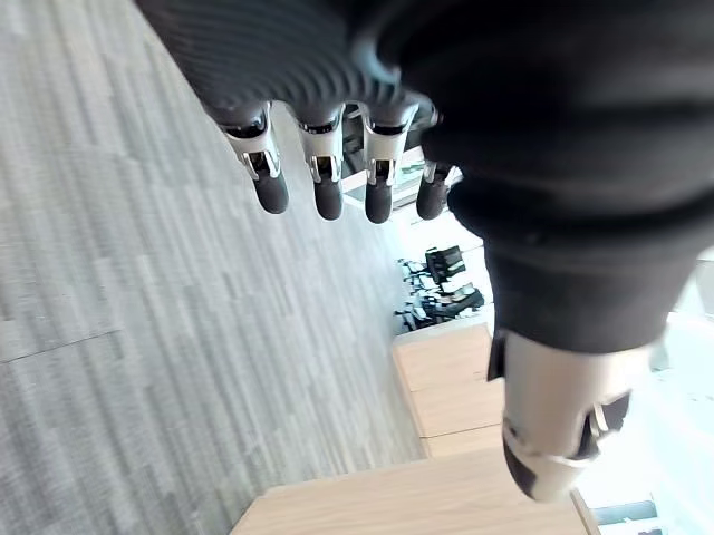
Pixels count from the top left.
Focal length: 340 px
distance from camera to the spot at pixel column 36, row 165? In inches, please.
28.8
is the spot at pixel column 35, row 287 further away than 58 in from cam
no
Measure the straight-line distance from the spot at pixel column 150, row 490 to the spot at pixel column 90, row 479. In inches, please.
5.5
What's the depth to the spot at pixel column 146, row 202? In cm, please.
99.3
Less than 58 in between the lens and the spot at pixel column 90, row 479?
yes
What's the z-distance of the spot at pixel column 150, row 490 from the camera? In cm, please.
74.3
